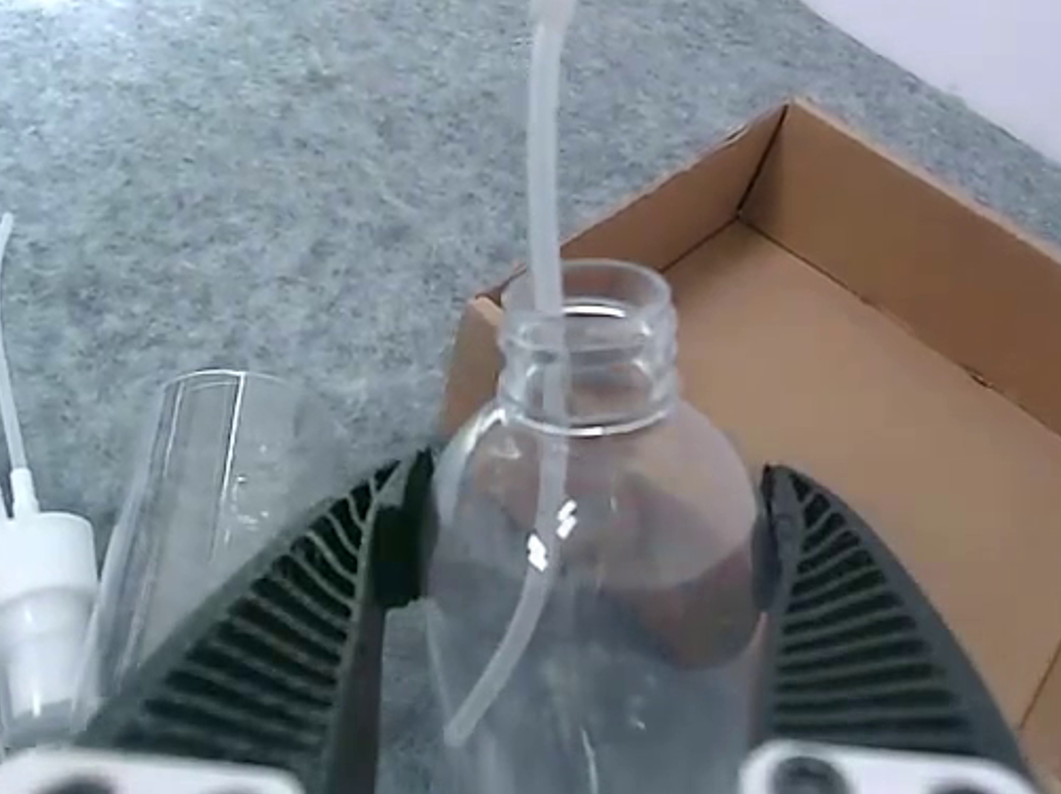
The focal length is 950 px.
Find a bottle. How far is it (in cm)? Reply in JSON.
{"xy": [597, 501], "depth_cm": 11.6}
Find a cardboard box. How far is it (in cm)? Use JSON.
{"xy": [884, 338], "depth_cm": 31.2}
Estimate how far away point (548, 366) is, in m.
0.117
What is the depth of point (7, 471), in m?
0.223
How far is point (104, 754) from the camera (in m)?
0.076
